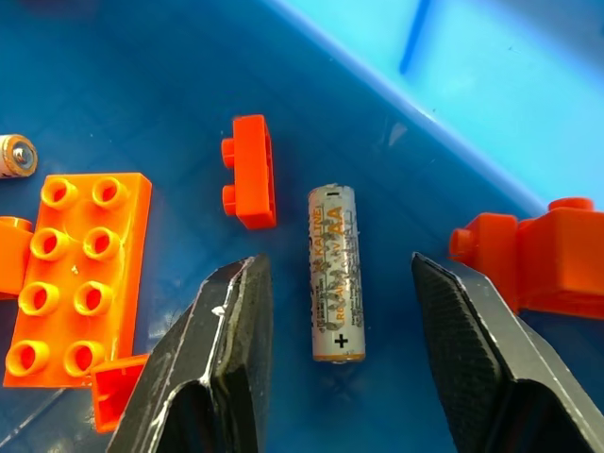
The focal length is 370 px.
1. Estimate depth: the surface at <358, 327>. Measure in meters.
0.095
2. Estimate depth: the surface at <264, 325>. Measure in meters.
0.083
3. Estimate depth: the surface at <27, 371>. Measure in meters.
0.093
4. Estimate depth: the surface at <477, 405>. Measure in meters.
0.062
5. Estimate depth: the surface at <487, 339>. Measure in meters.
0.061
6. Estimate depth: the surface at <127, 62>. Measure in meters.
0.136
